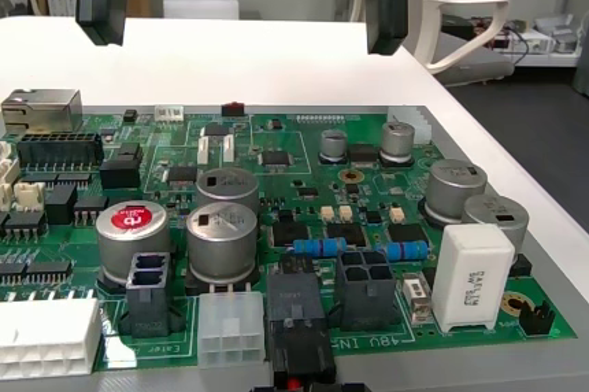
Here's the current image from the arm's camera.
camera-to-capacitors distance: 13.3 centimeters
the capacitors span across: 1.7 centimeters
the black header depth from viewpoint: 12.2 centimeters
